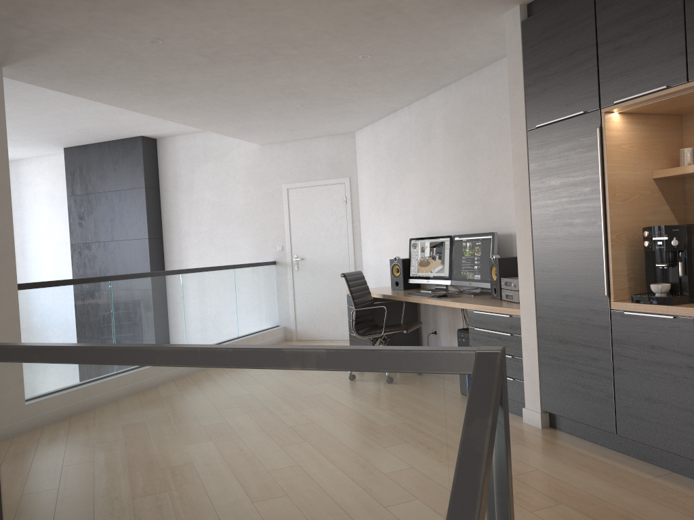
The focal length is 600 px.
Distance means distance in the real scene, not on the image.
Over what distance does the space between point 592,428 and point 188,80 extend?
13.2ft

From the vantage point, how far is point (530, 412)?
3.93 metres

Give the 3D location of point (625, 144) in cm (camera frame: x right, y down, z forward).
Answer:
(152, -63, 329)

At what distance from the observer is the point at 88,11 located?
353 cm

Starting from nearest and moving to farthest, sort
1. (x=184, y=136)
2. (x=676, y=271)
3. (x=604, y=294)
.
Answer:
(x=676, y=271) < (x=604, y=294) < (x=184, y=136)

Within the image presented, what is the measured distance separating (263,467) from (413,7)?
10.4ft

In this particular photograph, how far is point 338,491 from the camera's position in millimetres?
1386

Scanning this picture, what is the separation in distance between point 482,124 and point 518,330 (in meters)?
2.04

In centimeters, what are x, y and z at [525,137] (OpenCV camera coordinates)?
(114, -78, 382)

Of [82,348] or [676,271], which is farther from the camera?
[676,271]

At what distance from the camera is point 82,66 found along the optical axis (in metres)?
4.51

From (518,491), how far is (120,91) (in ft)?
14.6

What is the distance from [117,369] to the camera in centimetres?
162

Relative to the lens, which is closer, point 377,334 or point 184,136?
point 377,334

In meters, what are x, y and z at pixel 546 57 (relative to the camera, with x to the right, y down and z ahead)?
(1.20, -1.21, 3.61)

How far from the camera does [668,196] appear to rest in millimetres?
3418

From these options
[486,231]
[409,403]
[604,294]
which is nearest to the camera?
[409,403]

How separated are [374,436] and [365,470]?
0.28ft

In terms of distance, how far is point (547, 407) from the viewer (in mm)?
3797

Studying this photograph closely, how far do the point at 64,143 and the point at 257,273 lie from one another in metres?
3.71

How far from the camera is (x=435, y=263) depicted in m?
5.80

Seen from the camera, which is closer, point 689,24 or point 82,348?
point 82,348

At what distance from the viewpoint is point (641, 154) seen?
11.0 feet
